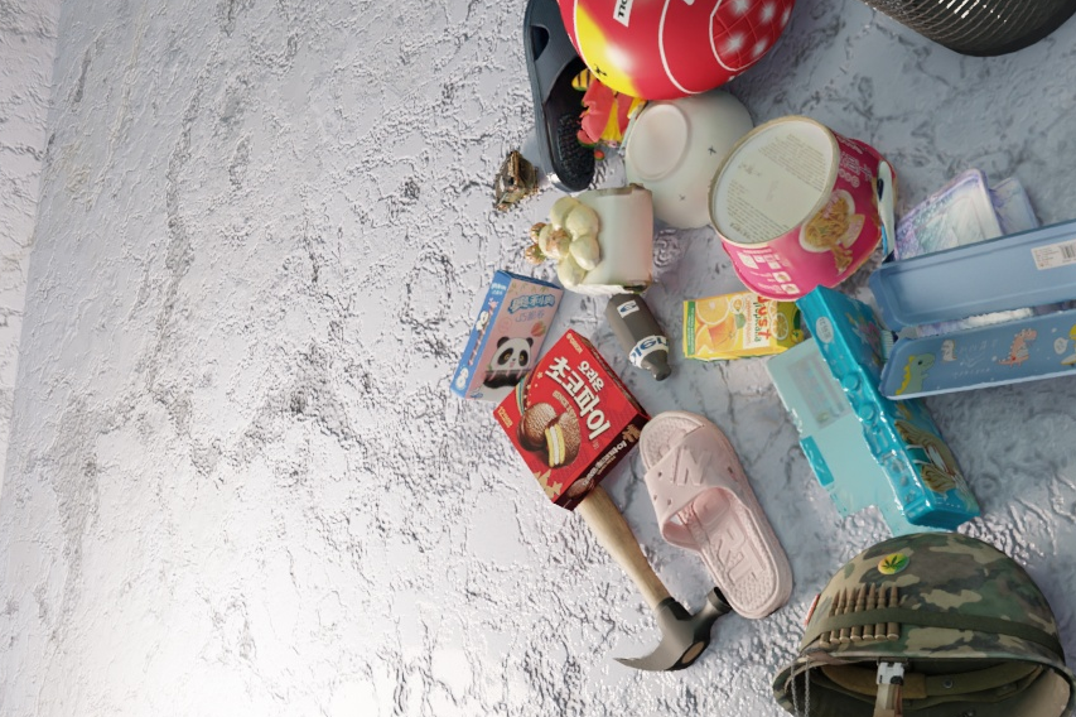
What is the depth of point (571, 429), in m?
1.248
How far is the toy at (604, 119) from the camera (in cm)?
129.0
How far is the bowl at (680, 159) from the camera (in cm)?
122.1
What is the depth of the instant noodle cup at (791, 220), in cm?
108.4
